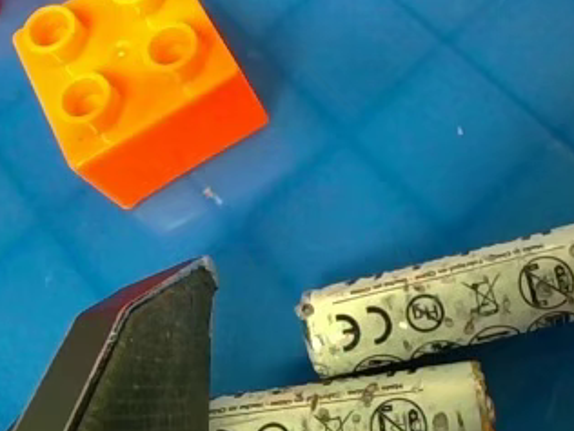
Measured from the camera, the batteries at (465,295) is 106 mm away.
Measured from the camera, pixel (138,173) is 133 mm away.
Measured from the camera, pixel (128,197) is 137 mm away.
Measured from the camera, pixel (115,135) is 124 mm away.
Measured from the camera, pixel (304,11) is 146 mm away.
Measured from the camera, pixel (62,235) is 143 mm away.
